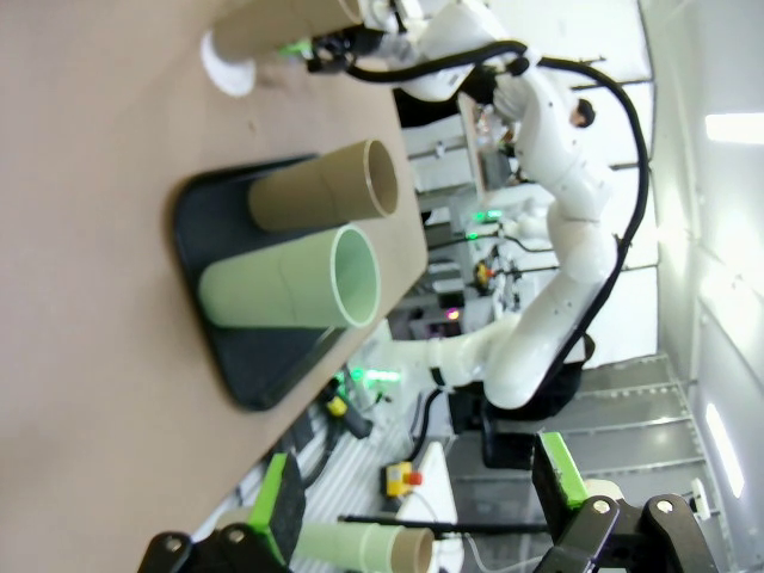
Suppose a robot drags the black tray at pixel (260, 361) a little to the left. Relative to the image, is that toward the centre or away from the centre?
Away from the centre.
If this image were displayed normally, would the part of the black tray at pixel (260, 361) show up on the left or right half?
Left.
